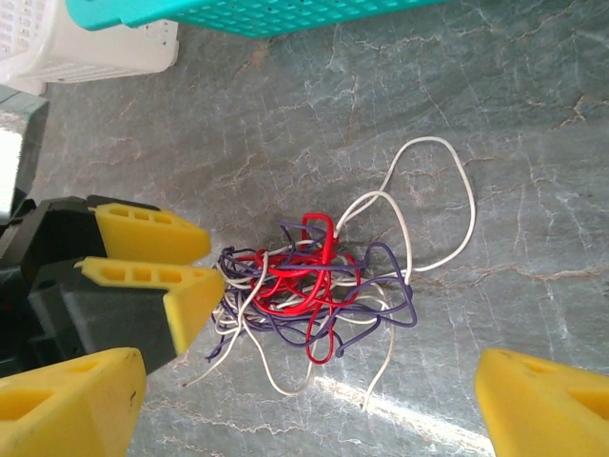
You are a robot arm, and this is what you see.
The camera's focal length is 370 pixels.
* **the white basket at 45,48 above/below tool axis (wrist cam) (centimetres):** up by 7
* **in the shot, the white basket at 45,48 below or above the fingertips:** above
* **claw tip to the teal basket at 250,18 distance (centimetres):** 18
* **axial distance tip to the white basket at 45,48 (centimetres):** 16
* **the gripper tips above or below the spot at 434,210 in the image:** below
